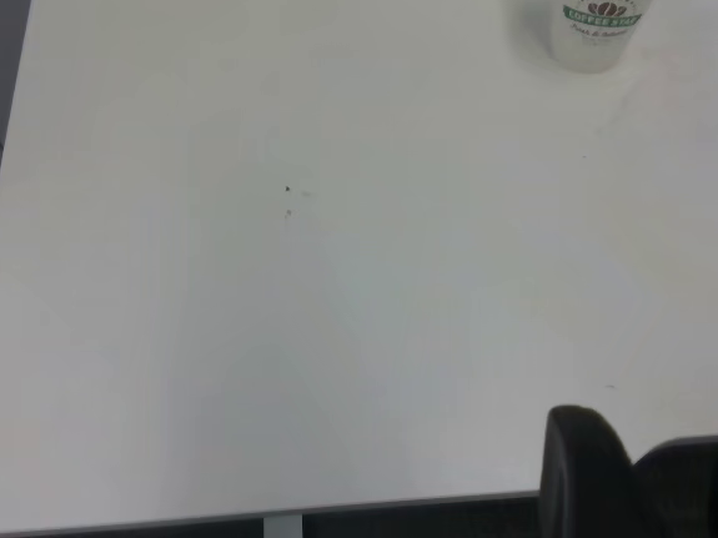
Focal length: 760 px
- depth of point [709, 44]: 0.624 m
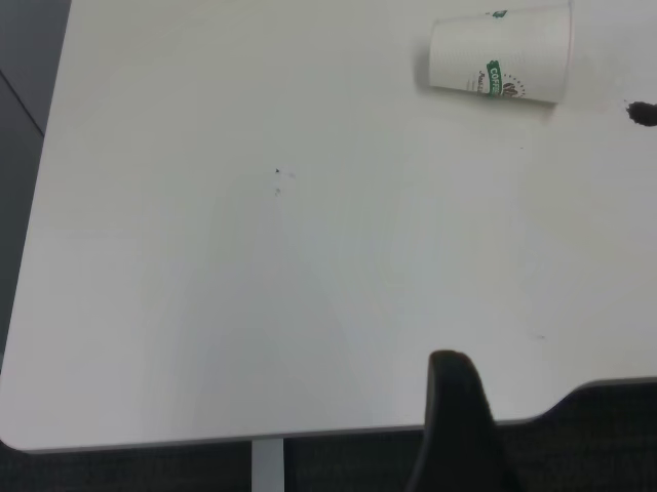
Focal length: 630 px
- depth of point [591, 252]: 0.524 m
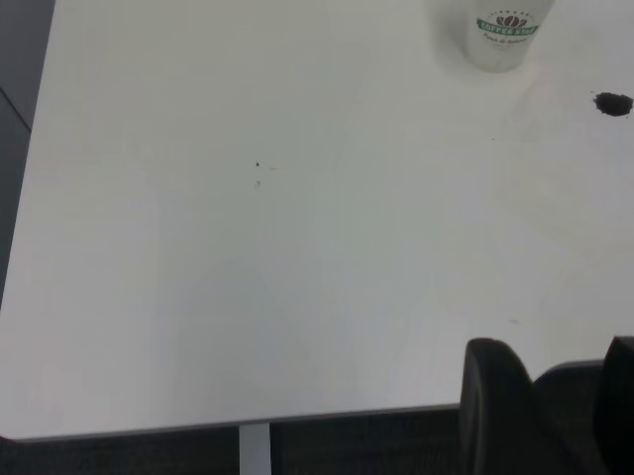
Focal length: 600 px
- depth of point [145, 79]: 0.614 m
